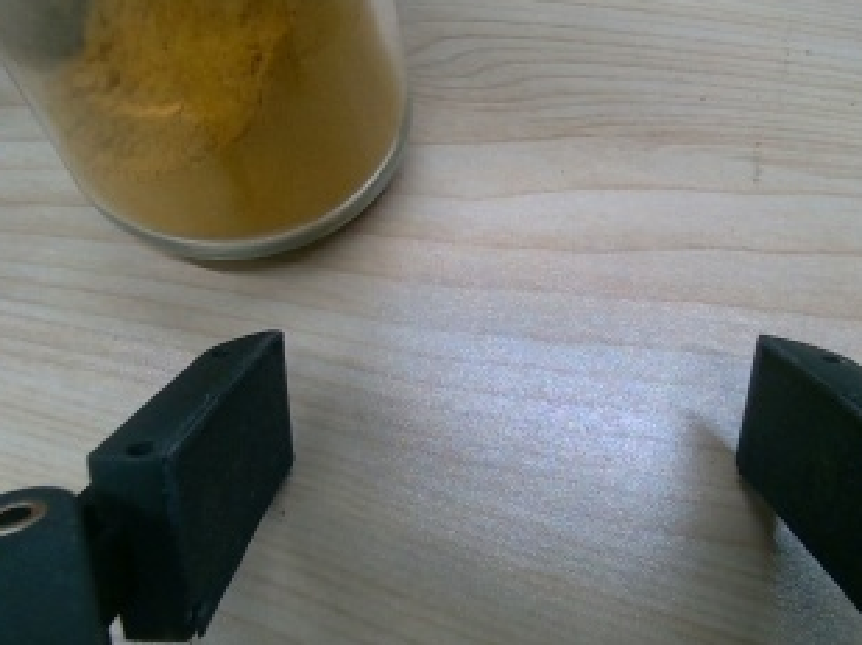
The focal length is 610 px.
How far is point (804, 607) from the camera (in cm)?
12.1
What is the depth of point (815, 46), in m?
0.183
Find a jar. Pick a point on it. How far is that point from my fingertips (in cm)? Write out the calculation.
Where the fingertips would meet: at (510, 362), depth ≈ 11.2 cm
Jar: at (218, 99), depth ≈ 12.1 cm
Ahead = object depth − fingertip depth = 12.1 − 11.2 = 0.9 cm
Right of the fingertips ≈ -5.7 cm
Down from the fingertips ≈ -5.2 cm
Total distance = √(ahead² + right² + down²) = √(0.9² + (-5.7)² + (-5.2)²) = 7.8 cm
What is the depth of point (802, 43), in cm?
18.3
